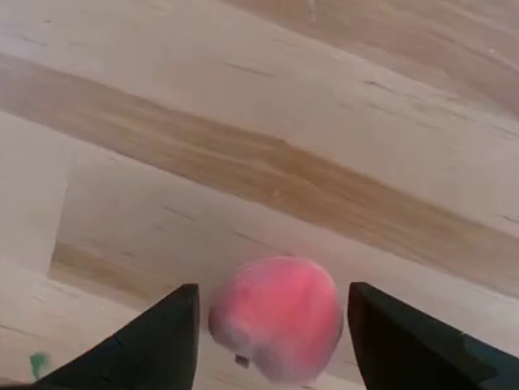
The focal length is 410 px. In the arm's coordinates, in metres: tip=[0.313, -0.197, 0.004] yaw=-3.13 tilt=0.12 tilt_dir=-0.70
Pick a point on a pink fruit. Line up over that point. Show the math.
Pink fruit: pixel (275, 313)
Going straight down, the gripper lands at: (280, 299)
Offset right in the picture ≈ -0.001 m
Offset up in the picture ≈ -0.003 m
Picture right, in the arm's axes = (cos(yaw), sin(yaw)) = (cos(-3.13), sin(-3.13)) = (-1.000, -0.012)
Picture up, in the arm's axes = (-sin(yaw), cos(yaw)) = (0.012, -1.000)
Move = offset right × picture right + offset up × picture up = -0.001 × (-1.000, -0.012) + (-0.003) × (0.012, -1.000) = (0.001, 0.003) m
Goal = tip + move = (0.313, -0.197) + (0.001, 0.003) = (0.314, -0.194) m
Length of the move = √(0.001² + 0.003²) = 0.003 m
Lined up before the move (within 0.02 m)? 0.003 < 0.02, so yes
